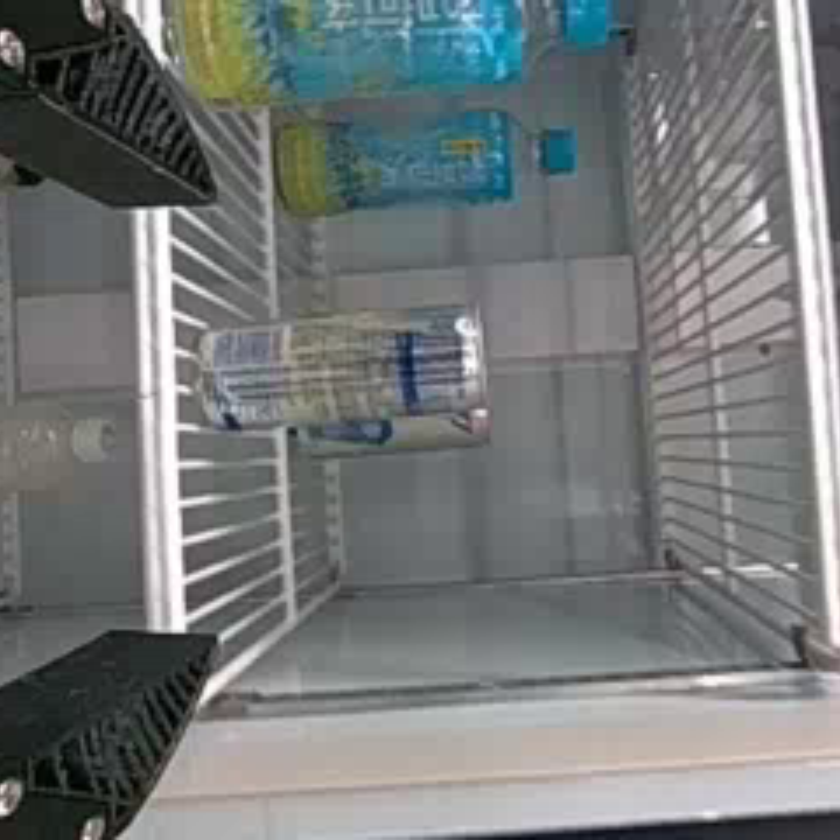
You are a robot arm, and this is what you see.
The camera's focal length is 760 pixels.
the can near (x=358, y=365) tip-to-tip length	13.2 cm
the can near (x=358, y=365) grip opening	4.9 cm
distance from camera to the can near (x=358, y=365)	34.8 cm
